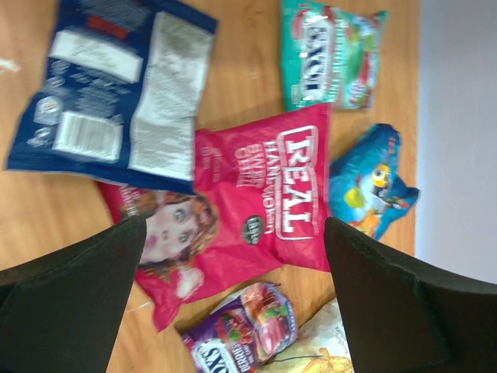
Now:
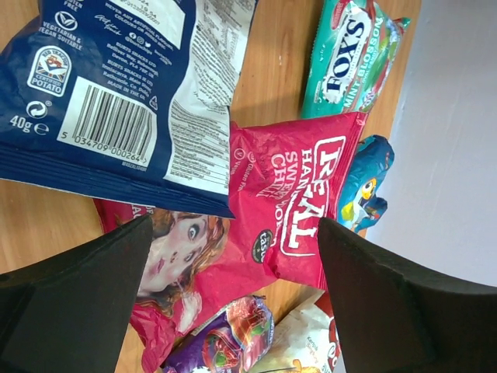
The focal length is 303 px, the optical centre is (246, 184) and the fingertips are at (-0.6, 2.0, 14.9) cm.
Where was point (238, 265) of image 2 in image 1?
[232, 247]
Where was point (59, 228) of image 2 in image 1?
[84, 214]
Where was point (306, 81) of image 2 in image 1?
[282, 87]
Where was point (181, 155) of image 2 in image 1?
[141, 152]
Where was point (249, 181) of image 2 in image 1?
[222, 172]
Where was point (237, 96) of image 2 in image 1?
[215, 110]
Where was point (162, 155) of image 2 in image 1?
[124, 153]
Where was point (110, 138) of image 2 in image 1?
[87, 145]
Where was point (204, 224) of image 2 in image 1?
[189, 209]
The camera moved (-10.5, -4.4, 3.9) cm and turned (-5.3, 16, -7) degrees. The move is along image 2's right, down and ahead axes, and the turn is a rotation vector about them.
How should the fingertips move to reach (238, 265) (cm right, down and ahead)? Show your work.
In image 1: (232, 247)
Lens distortion: small
Corrected for the turn = (232, 247) rotated by (5.3, -16, 7) degrees = (138, 213)
Shift in x = 138 − 238 = -100 px
Pixels from centre = 138 − 246 = -108 px
Depth = (focal length × move right − pixels from centre × move ahead) / shift = (303 × (-10.5) − (-108) × 3.9) / (-100) = (-3181.5 − (-421.2)) / (-100) = -2760.3 / (-100) = 27.6 cm
Right of the camera = (x − centre x) × depth / focal length = (238 − 246) × 27.6 / 303 = -0.7 cm
Down from the camera = (y − centre y) × depth / focal length = (265 − 184) × 27.6 / 303 = 7.4 cm
Offset = (right, down, depth) − fingertips = (-0.7, 7.4, 27.6) − (-0.6, 2.0, 14.9) = (-0.1, 5.4, 12.7) cm
Between the fingers? no
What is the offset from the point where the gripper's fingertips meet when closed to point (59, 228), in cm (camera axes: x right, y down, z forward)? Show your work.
In image 1: (84, 214)
Lens distortion: small
Corrected for the turn = (84, 214) rotated by (5.3, -16, 7) degrees = (-49, 159)
Shift in x = -49 − 59 = -108 px
Pixels from centre = -49 − 246 = -295 px
Depth = (focal length × move right − pixels from centre × move ahead) / shift = (303 × (-10.5) − (-295) × 3.9) / (-108) = (-3181.5 − (-1150.5)) / (-108) = -2031 / (-108) = 18.8 cm
Right of the camera = (x − centre x) × depth / focal length = (59 − 246) × 18.8 / 303 = -11.6 cm
Down from the camera = (y − centre y) × depth / focal length = (228 − 184) × 18.8 / 303 = 2.7 cm
Offset = (right, down, depth) − fingertips = (-11.6, 2.7, 18.8) − (-0.6, 2.0, 14.9) = (-11.0, 0.7, 3.9) cm
Between the fingers? no
